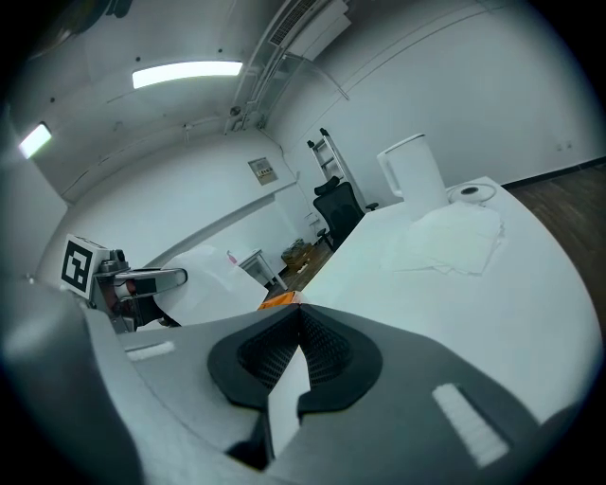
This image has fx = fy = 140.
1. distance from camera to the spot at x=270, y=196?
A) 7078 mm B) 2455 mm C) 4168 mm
B
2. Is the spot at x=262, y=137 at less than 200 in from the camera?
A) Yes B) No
A
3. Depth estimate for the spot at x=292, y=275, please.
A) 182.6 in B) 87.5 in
B
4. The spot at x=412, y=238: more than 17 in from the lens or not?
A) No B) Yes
A
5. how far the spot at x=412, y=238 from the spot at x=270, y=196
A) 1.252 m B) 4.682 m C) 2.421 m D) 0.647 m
C
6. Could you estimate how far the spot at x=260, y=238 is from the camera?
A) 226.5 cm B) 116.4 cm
A
